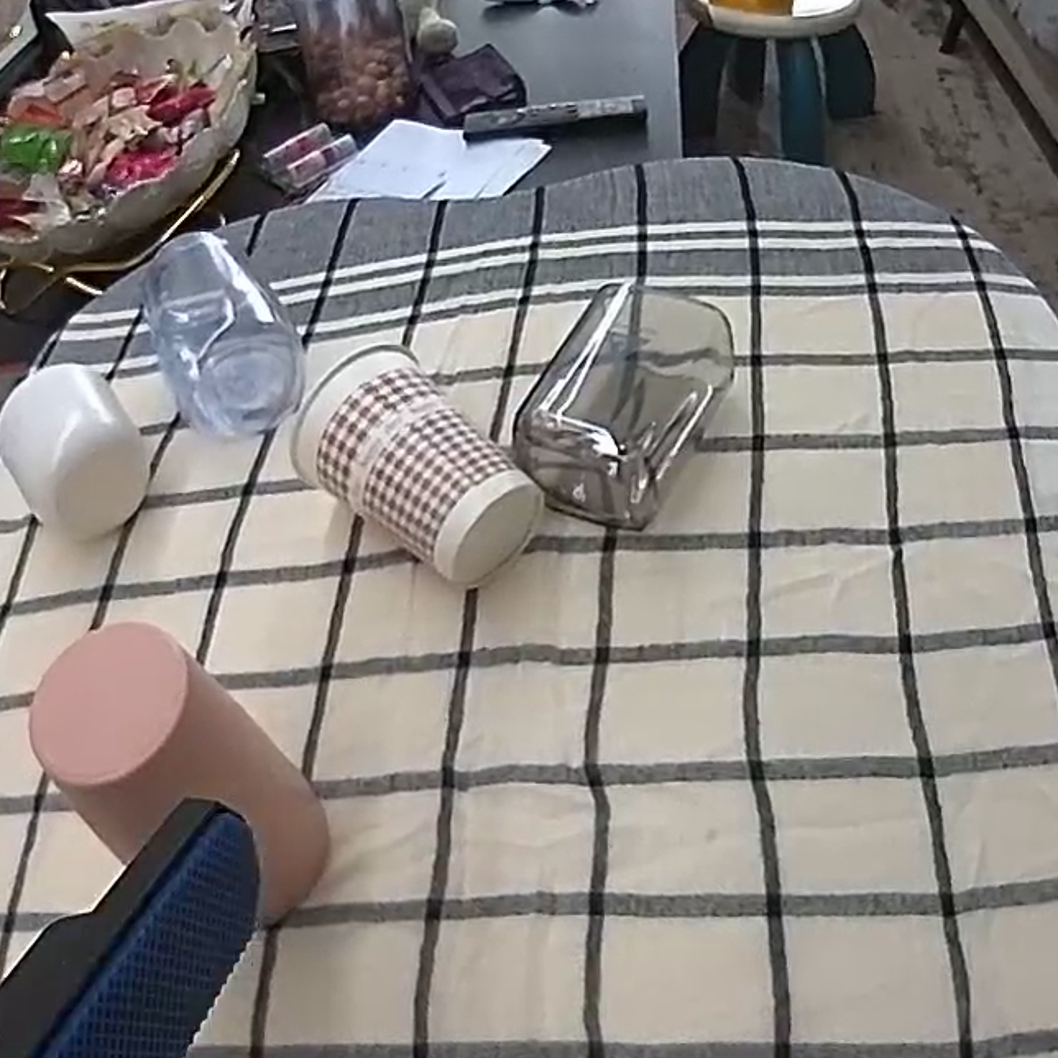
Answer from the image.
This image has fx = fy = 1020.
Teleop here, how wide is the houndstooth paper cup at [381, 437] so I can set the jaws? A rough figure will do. That'd be about 55 mm.
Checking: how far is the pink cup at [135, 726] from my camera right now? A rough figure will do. That's 257 mm.
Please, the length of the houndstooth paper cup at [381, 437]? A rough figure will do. 108 mm.
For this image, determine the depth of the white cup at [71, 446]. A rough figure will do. It's roughly 398 mm from the lens.
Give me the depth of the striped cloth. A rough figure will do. Roughly 306 mm.
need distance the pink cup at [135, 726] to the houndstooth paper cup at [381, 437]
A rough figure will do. Looks like 165 mm.
